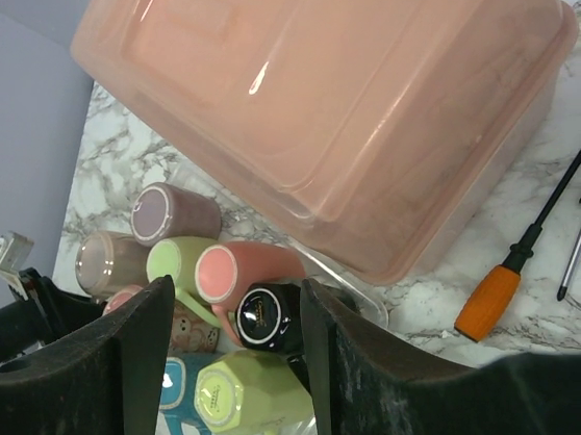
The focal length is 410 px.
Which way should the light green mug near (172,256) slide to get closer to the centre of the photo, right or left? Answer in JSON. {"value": "right"}
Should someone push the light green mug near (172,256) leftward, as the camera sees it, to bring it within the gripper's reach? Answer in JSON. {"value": "no"}
